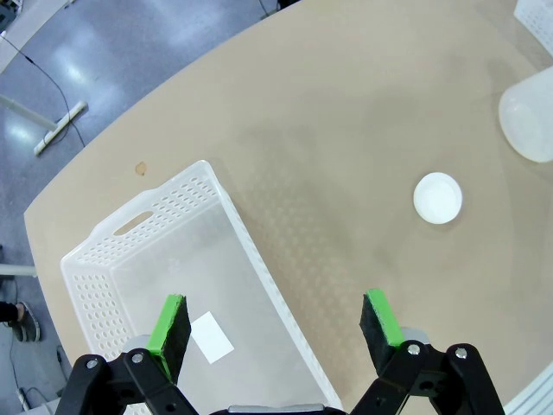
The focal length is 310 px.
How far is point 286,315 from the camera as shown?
0.280 metres

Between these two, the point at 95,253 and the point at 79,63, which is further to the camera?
the point at 79,63

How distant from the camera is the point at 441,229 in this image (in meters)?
0.297

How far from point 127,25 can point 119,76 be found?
0.445 meters

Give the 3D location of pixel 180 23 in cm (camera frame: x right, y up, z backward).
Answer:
(-54.6, 108.9, -151.0)

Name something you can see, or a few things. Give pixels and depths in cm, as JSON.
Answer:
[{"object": "table", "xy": [346, 103], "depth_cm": 34.1}, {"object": "flask", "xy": [531, 121], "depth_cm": 28.9}, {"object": "little paper", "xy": [212, 337], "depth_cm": 31.9}, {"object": "white basket", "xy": [155, 203], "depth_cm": 29.0}, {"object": "small white cap", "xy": [436, 198], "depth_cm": 29.6}]

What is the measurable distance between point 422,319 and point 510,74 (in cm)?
34.4

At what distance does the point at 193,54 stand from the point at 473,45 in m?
1.441

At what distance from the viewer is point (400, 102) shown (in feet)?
1.083

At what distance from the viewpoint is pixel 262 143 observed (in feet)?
1.146

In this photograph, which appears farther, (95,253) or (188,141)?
(188,141)

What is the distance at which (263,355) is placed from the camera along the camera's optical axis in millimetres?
306

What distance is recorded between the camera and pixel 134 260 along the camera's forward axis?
35.2 centimetres

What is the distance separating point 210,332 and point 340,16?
0.436 m

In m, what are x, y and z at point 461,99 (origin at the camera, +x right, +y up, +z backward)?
(0.228, 0.138, -0.317)

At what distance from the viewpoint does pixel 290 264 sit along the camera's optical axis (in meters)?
0.319

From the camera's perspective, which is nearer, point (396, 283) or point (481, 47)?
point (396, 283)

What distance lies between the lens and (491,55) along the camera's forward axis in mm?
319
